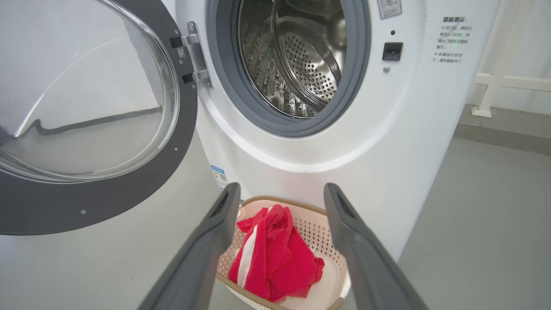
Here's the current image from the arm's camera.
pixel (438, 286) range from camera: 18.8 inches
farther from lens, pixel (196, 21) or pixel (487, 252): Pixel (487, 252)
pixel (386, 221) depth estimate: 16.7 inches
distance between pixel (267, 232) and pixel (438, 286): 16.7 inches
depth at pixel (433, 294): 18.4 inches
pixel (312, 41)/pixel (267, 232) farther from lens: Pixel (312, 41)
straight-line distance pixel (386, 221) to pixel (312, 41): 23.8 inches
